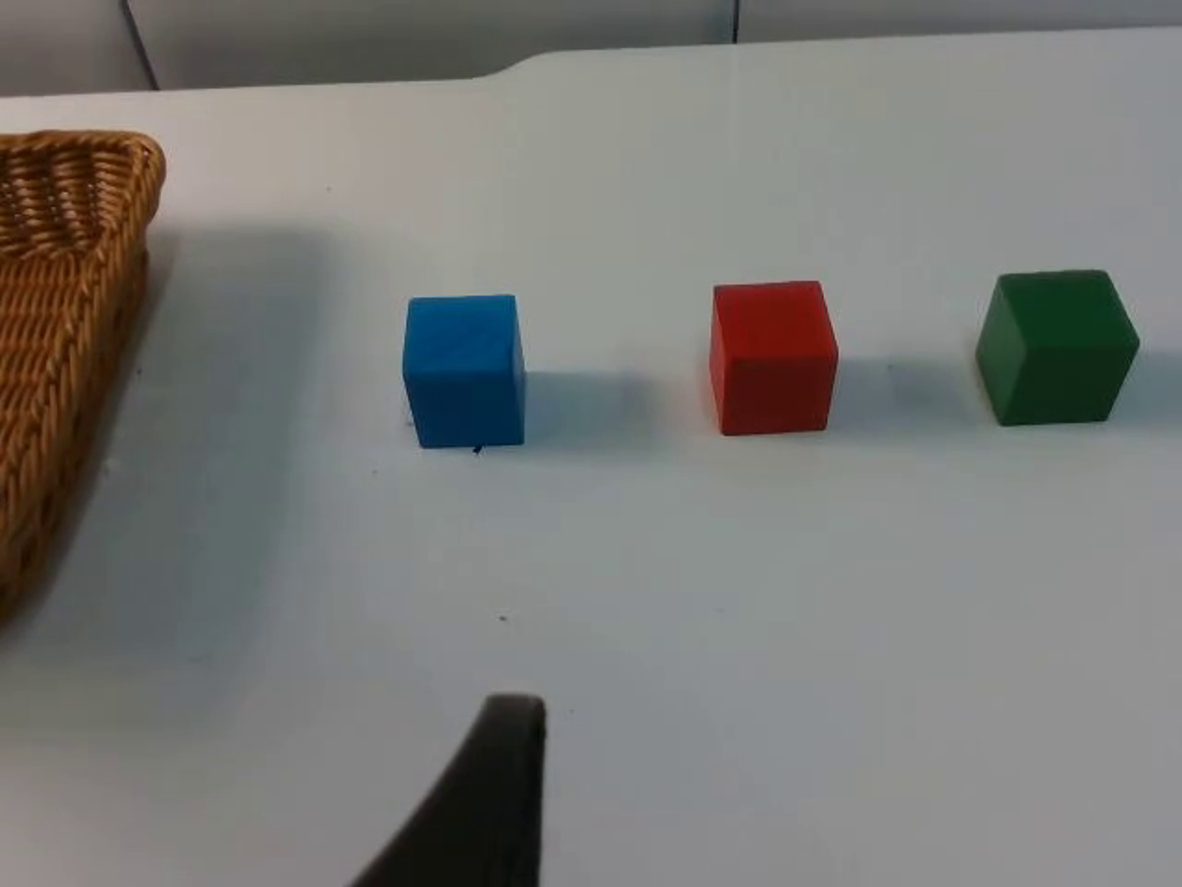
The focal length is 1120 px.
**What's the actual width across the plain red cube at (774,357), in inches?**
2.3 in

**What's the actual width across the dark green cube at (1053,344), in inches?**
2.9 in

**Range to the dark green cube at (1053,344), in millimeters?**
488 mm

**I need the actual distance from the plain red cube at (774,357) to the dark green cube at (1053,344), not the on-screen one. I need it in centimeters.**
11.9 cm

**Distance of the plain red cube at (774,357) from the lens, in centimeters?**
49.1 cm

